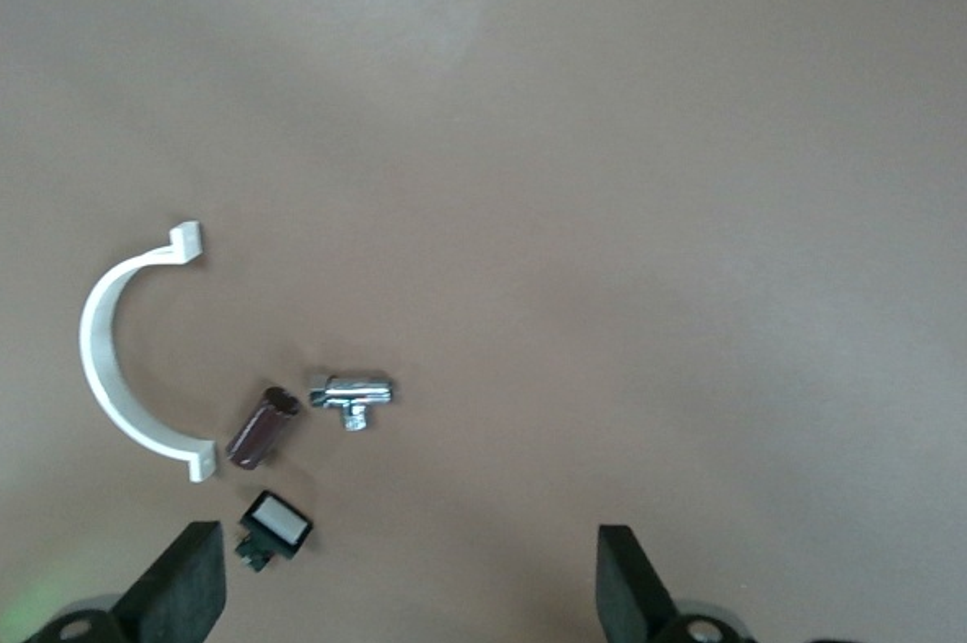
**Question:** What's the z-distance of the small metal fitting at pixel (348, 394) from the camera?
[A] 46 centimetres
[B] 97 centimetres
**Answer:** A

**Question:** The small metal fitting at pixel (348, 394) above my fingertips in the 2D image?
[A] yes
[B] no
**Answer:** A

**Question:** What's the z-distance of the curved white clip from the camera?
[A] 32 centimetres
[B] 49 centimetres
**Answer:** B

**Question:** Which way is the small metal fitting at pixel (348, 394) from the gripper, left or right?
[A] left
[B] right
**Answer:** A

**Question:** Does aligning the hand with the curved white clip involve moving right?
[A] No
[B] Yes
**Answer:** A

